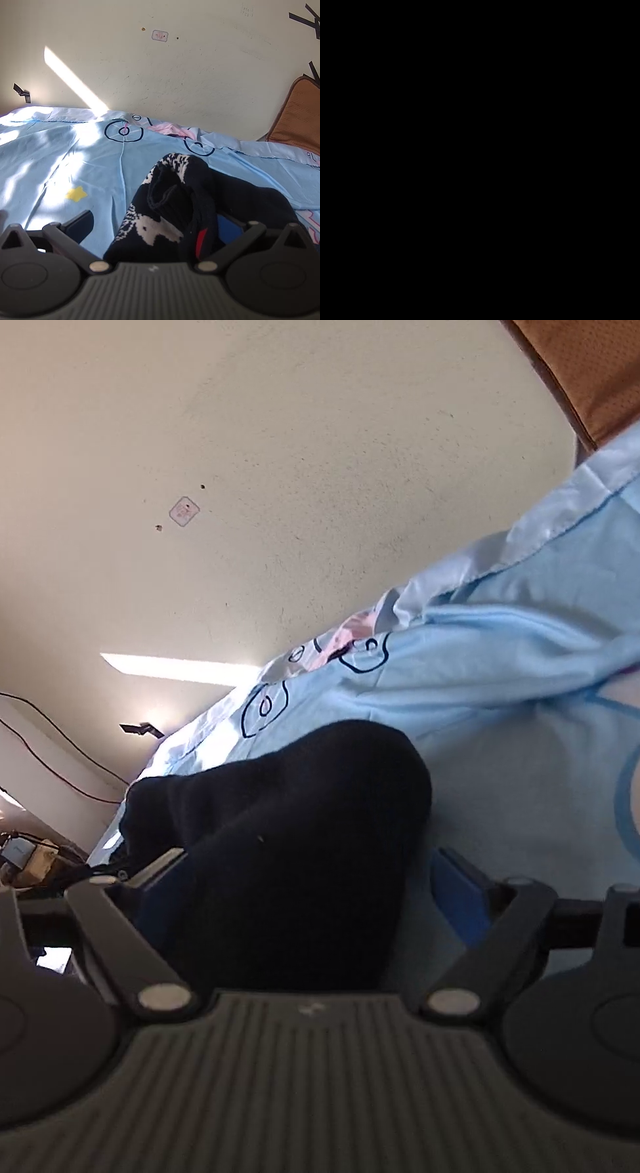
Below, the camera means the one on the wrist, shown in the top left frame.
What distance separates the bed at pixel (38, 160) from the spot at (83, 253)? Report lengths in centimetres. 24.7 cm.
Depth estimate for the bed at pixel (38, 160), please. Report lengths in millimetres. 246 mm.
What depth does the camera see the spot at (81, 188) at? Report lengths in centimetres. 22.1 cm.
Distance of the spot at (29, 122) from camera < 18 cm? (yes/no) No.
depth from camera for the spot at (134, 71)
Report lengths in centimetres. 38.4 cm.
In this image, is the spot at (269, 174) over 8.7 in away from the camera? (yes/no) Yes.
